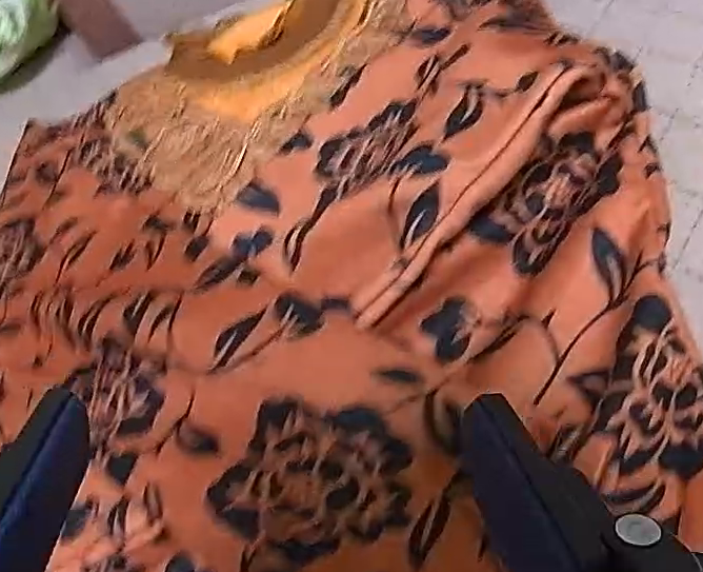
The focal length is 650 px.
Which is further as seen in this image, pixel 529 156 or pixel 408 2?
pixel 408 2

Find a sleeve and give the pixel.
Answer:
(519, 161)

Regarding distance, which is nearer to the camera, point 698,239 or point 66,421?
point 66,421

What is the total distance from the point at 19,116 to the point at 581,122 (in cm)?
54.7

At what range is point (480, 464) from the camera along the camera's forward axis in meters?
0.108

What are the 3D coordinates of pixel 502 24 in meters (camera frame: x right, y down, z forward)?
(0.073, -0.118, 0.281)

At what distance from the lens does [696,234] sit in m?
0.224

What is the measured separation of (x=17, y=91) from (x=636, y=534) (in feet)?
2.311

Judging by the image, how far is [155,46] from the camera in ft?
1.836

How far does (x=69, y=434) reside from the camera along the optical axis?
3.86 inches

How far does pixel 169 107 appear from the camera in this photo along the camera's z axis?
39.6 centimetres

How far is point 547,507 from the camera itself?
0.086m

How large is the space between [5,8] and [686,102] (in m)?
0.598

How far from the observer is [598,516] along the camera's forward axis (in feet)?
0.274

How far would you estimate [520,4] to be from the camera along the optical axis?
0.971 feet

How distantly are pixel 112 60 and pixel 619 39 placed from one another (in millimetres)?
473

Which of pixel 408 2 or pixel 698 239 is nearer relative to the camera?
pixel 698 239

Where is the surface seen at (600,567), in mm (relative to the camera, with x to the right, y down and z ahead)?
(33, 37, 75)
